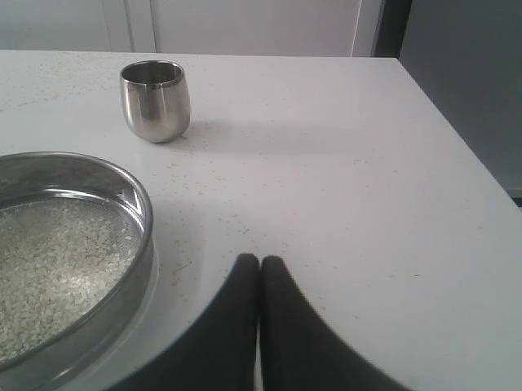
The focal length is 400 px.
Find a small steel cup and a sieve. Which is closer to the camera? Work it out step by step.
Small steel cup: at (155, 91), depth ≈ 43.0 cm
Sieve: at (77, 213), depth ≈ 37.3 cm
Depths: 37.3 < 43.0
Answer: sieve
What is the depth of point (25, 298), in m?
0.304
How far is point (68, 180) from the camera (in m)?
0.375
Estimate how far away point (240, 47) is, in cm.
91.0
